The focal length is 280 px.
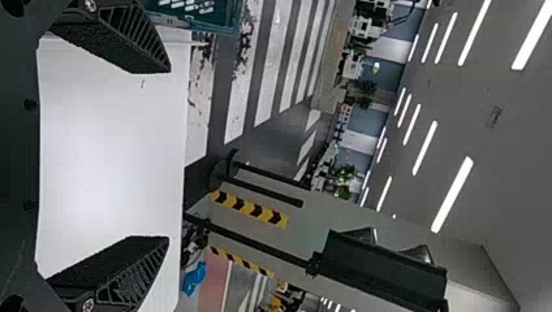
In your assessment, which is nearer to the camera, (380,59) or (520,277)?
(520,277)

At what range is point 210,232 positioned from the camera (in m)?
2.90

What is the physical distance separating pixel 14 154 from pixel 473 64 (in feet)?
19.65

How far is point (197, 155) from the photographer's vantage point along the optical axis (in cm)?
231.0

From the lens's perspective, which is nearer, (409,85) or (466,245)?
(466,245)

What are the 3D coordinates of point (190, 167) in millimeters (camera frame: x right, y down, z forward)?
(-684, 99, 2262)

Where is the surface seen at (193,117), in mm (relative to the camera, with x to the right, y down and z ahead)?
(-611, -274, 2085)

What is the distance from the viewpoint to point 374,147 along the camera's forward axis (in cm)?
1440.1

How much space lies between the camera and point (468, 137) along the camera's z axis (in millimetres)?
4002

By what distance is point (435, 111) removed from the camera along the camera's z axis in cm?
615.3

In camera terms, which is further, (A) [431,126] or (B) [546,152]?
(A) [431,126]

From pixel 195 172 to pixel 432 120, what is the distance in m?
5.66

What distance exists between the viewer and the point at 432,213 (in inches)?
171.51

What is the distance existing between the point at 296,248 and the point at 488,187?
2.25m

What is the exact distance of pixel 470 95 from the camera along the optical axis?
4.44 m

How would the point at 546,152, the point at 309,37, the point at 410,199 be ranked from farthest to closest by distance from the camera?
1. the point at 410,199
2. the point at 309,37
3. the point at 546,152

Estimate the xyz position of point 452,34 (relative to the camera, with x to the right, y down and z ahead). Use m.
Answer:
(4.241, -2.904, 6.732)

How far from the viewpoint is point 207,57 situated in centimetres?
201.7

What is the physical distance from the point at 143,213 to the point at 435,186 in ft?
16.45

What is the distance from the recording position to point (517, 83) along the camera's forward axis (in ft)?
10.40

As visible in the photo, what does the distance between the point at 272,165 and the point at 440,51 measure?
584.6 centimetres

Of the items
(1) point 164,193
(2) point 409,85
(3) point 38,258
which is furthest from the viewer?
(2) point 409,85

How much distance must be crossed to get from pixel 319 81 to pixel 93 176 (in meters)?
6.50
